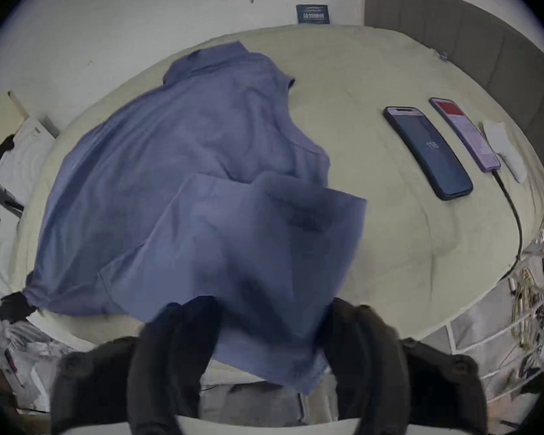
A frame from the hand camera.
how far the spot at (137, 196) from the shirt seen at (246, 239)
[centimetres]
14.5 centimetres
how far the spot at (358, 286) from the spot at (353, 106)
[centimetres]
22.3 centimetres
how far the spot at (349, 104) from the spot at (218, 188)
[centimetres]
20.4 centimetres
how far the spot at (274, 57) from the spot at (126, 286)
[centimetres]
48.7 centimetres
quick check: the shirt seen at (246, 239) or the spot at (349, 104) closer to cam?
the shirt seen at (246, 239)
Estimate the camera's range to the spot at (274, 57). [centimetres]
30.6 centimetres
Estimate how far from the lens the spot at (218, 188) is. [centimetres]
20.4 centimetres
